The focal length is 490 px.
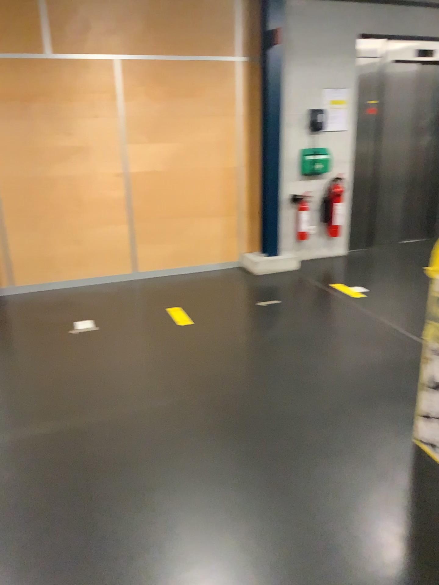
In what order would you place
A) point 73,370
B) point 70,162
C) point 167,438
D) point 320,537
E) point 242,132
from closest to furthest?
point 320,537, point 167,438, point 73,370, point 70,162, point 242,132

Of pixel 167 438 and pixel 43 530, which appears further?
pixel 167 438

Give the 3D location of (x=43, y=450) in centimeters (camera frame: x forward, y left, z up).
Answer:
(232, 84, -78)

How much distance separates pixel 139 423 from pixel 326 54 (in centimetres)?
376

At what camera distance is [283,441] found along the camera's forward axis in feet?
7.68

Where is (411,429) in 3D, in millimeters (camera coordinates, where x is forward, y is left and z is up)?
(2291, -909, -676)

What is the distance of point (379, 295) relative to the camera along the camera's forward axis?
167 inches

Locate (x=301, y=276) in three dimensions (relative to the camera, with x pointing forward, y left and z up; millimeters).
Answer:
(4793, -820, 94)

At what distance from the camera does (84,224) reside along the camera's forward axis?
4645 millimetres

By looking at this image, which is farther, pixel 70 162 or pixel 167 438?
pixel 70 162

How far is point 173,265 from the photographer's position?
4988 mm

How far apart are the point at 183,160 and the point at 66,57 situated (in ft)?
4.40

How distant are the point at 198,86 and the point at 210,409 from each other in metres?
3.25

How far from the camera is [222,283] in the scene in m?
4.71

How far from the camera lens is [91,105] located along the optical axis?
14.4 ft

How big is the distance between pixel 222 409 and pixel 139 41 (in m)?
3.44

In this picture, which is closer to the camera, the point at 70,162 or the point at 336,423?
the point at 336,423

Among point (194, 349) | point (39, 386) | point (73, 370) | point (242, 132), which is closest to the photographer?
point (39, 386)

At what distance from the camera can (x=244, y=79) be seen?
15.2 ft

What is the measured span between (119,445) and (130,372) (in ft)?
2.47

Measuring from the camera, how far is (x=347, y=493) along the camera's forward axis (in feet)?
6.55

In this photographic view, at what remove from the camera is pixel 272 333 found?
357 centimetres

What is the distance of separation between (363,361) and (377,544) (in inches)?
57.8
